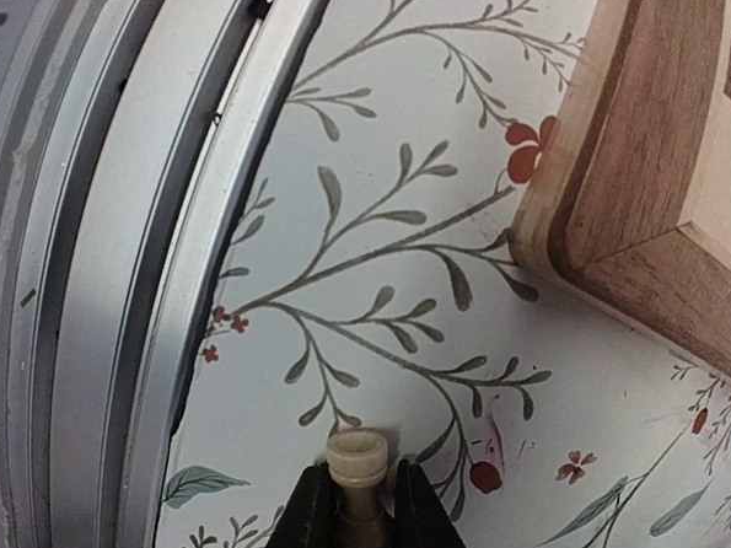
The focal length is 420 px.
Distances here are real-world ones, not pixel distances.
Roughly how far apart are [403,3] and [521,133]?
41 millimetres

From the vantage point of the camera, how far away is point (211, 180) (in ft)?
0.287

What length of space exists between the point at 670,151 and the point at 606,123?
15 millimetres

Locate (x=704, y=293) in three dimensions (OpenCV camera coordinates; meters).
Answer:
(0.067, 0.004, 0.064)

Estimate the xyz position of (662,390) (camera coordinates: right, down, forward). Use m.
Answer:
(0.081, 0.032, 0.092)

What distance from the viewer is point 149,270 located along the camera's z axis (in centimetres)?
9.1

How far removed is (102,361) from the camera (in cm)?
9.3

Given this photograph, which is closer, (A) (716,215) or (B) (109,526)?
(A) (716,215)

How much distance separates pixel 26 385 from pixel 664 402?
7.28 inches

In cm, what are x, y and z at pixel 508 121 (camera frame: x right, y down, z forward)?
(3.2, -3.4, 8.5)

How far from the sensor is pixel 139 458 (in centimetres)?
9.6

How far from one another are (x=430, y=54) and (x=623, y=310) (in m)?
0.067

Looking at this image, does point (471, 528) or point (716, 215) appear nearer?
point (716, 215)

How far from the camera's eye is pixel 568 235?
0.064m

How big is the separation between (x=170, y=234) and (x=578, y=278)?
8.6 cm

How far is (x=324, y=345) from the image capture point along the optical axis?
9.1cm

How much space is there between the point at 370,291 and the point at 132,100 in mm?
74

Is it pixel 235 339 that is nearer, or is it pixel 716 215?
pixel 716 215

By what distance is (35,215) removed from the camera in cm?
8.8

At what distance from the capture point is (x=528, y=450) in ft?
0.308

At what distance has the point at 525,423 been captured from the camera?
9.3 cm
